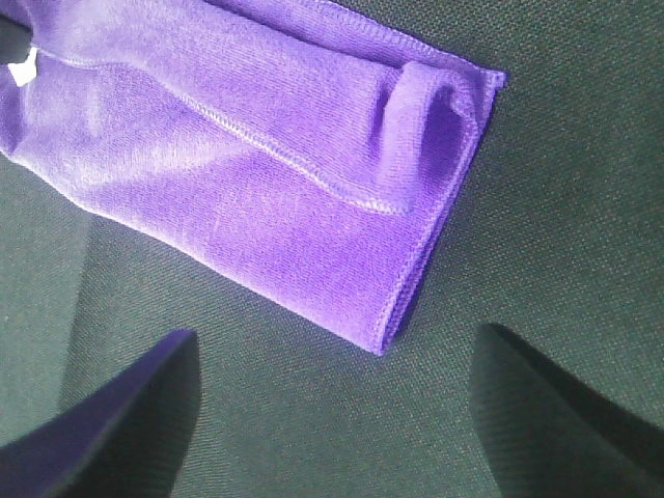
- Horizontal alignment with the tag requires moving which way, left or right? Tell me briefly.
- Left, judging by the image.
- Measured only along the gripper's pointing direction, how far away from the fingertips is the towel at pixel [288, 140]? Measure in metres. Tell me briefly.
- Approx. 0.118 metres.
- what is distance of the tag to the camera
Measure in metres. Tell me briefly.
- I'd say 0.274 metres.
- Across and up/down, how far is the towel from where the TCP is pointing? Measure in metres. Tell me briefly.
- Roughly 0.016 metres to the left and 0.030 metres up.
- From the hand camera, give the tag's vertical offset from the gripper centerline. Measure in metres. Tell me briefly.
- Offset is 0.052 metres up.
